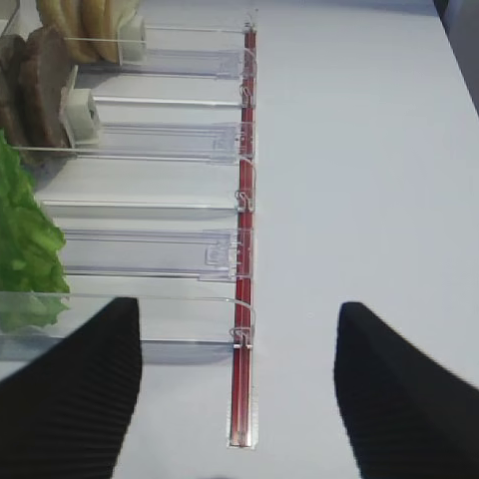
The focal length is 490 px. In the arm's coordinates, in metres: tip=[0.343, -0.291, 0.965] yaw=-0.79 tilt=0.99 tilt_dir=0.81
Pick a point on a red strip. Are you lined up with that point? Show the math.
Red strip: pixel (244, 200)
Going straight down, the gripper lands at: (259, 454)
Gap right in the image ~ -0.006 m
Gap up in the image ~ 0.175 m
Image right, in the arm's axes = (cos(yaw), sin(yaw)) = (cos(-0.79), sin(-0.79)) = (0.704, -0.710)
Image up, in the arm's axes = (-sin(yaw), cos(yaw)) = (0.710, 0.704)
Move = gap right * image right + gap up * image up = -0.006 * (0.704, -0.710) + 0.175 * (0.710, 0.704) = (0.120, 0.127) m
Target = tip + move = (0.343, -0.291) + (0.120, 0.127) = (0.463, -0.164) m
Distance to move = sqrt(0.120**2 + 0.127**2) = 0.175 m
Lined up (within 0.02 m)? 0.175 >= 0.02, so no
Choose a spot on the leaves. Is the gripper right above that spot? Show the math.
Leaves: pixel (18, 240)
Going straight down, the gripper lands at: (259, 454)
Gap right in the image ~ -0.123 m
Gap up in the image ~ 0.092 m
Image right, in the arm's axes = (cos(yaw), sin(yaw)) = (cos(-0.79), sin(-0.79)) = (0.704, -0.710)
Image up, in the arm's axes = (-sin(yaw), cos(yaw)) = (0.710, 0.704)
Move = gap right * image right + gap up * image up = -0.123 * (0.704, -0.710) + 0.092 * (0.710, 0.704) = (-0.021, 0.152) m
Target = tip + move = (0.343, -0.291) + (-0.021, 0.152) = (0.322, -0.139) m
Distance to move = sqrt((-0.021)**2 + 0.152**2) = 0.153 m
Lined up (within 0.02 m)? 0.153 >= 0.02, so no
